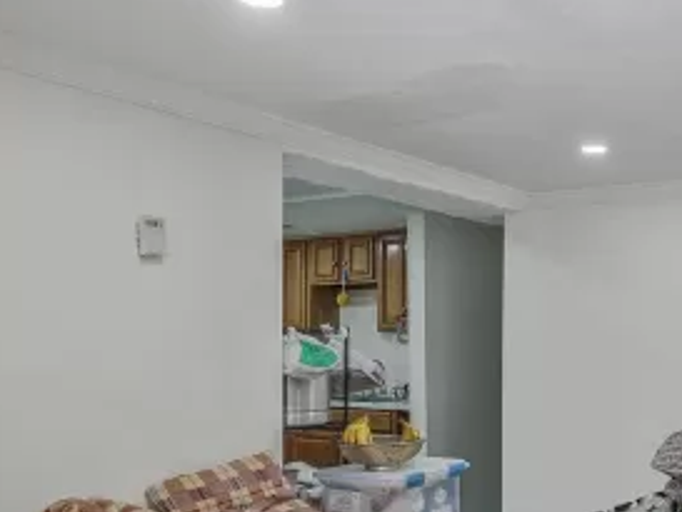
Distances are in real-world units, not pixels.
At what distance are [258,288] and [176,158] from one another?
0.58 metres

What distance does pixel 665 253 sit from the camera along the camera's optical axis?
452 centimetres

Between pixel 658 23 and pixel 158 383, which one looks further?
pixel 158 383

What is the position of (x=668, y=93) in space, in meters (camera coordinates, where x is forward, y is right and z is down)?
(3.06, 1.11, -0.56)

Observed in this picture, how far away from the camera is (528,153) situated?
410 cm

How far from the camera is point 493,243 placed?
21.9 ft

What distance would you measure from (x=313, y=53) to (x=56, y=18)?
26.9 inches

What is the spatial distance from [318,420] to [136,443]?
5.29 ft

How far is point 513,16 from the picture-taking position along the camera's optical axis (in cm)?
249

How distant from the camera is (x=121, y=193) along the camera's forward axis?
132 inches

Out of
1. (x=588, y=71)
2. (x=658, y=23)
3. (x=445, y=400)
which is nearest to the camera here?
(x=658, y=23)

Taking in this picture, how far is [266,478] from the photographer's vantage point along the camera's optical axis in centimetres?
349

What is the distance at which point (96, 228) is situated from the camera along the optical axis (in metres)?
3.28

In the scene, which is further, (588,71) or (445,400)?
(445,400)

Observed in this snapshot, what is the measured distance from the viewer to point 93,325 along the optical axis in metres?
3.23

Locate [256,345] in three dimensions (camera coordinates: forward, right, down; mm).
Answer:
(3733, -311, 360)

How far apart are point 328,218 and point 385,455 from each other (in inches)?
128

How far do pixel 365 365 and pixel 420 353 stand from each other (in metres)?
0.46

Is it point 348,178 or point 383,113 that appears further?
point 348,178

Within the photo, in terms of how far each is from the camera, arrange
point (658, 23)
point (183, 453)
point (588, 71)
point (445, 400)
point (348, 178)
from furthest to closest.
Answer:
point (445, 400)
point (348, 178)
point (183, 453)
point (588, 71)
point (658, 23)

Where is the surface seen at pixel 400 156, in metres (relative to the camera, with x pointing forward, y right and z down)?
(4.29, 0.29, -0.45)

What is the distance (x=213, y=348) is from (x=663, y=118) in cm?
189

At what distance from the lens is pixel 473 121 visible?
3591 millimetres
